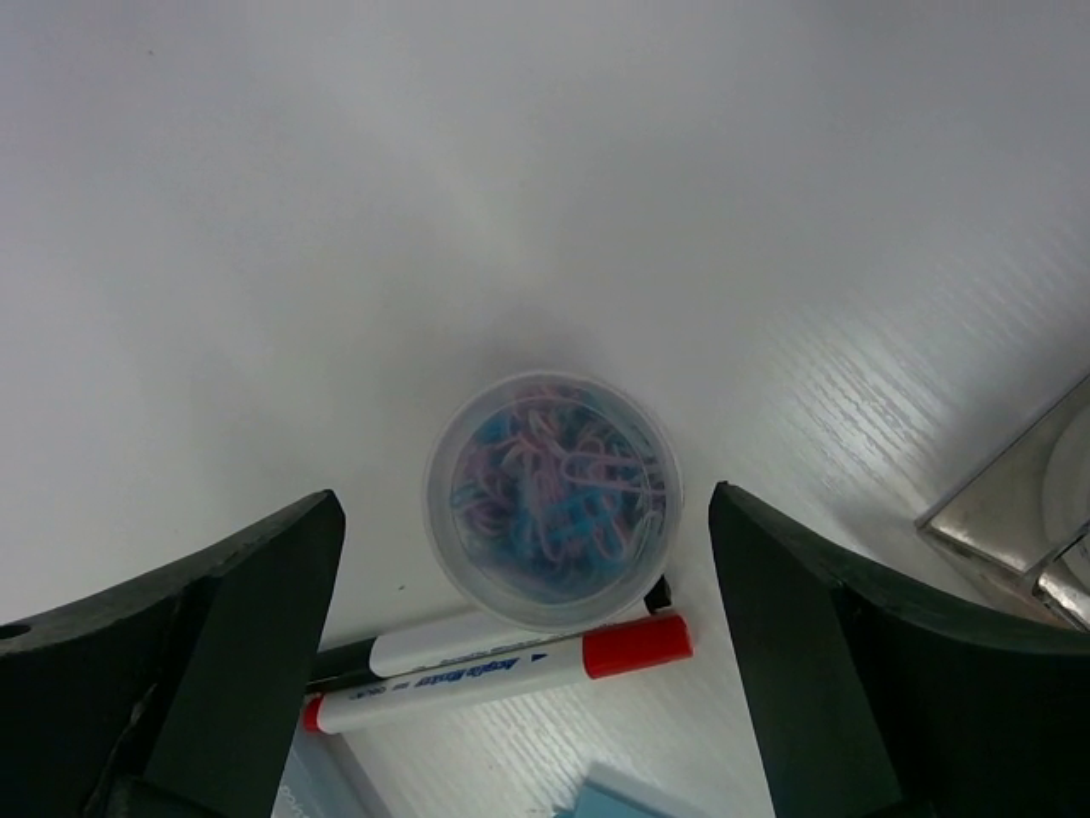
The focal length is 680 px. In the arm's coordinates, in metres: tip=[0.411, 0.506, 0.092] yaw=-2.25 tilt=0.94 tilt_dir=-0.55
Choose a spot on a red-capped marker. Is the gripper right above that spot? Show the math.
Red-capped marker: at (656, 639)
Going straight down, the gripper lands at: (530, 499)
Gap right in the image ≈ 0.028 m
Gap up in the image ≈ -0.042 m
Image right, in the arm's axes = (cos(yaw), sin(yaw)) = (cos(-2.25), sin(-2.25)) = (-0.628, -0.778)
Image up, in the arm's axes = (-sin(yaw), cos(yaw)) = (0.778, -0.628)
Move = gap right * image right + gap up * image up = 0.028 * (-0.628, -0.778) + (-0.042) * (0.778, -0.628) = (-0.050, 0.005) m
Target = tip + move = (0.411, 0.506) + (-0.050, 0.005) = (0.361, 0.511) m
Length of the move = sqrt((-0.050)^2 + 0.005^2) = 0.050 m
Lined up (within 0.02 m)? 0.050 >= 0.02, so no
